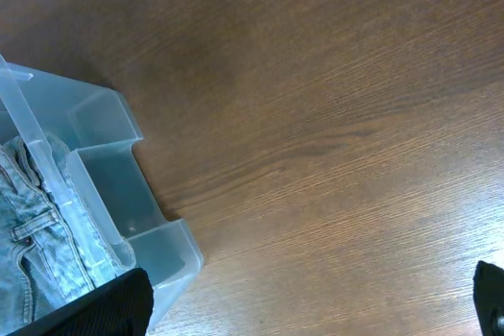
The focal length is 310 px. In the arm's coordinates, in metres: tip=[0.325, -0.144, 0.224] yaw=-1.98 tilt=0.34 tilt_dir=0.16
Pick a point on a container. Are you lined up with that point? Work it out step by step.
Container: at (51, 104)
Going straight down, the gripper lands at: (343, 173)
Error right in the image ≈ -0.289 m
Error up in the image ≈ 0.071 m
Image right, in the arm's axes = (cos(yaw), sin(yaw)) = (cos(-1.98), sin(-1.98)) = (-0.398, -0.917)
Image up, in the arm's axes = (-sin(yaw), cos(yaw)) = (0.917, -0.398)
Move = error right · image right + error up · image up = -0.289 · (-0.398, -0.917) + 0.071 · (0.917, -0.398) = (0.180, 0.237) m
Goal = tip + move = (0.325, -0.144) + (0.180, 0.237) = (0.505, 0.093) m
Length of the move = √(0.180² + 0.237²) = 0.298 m
Lined up (within 0.02 m)? 0.298 ≥ 0.02, so no
